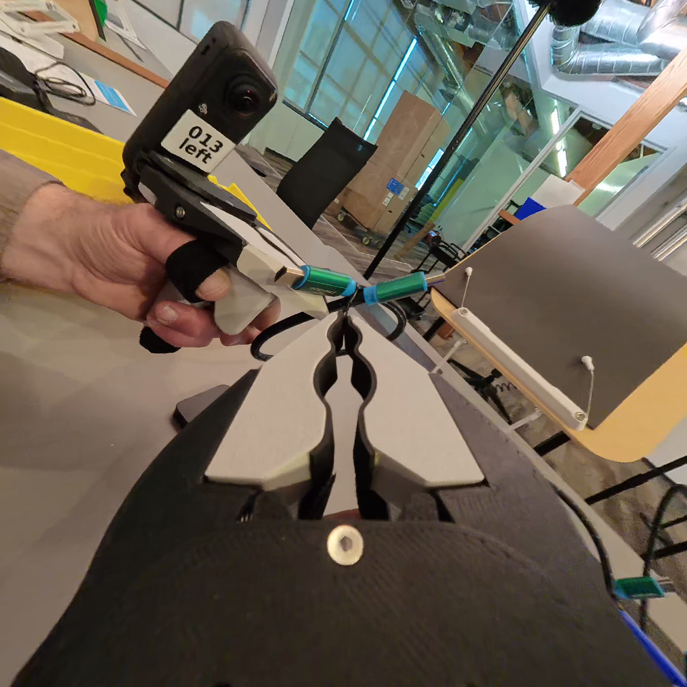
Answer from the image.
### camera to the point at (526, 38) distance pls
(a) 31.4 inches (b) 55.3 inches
(b)

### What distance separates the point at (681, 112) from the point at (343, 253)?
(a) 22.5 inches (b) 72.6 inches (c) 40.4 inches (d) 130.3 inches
(d)

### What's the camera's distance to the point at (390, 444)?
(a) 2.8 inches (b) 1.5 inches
(a)

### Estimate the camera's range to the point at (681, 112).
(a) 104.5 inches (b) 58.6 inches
(a)

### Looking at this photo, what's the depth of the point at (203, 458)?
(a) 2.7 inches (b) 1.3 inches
(a)

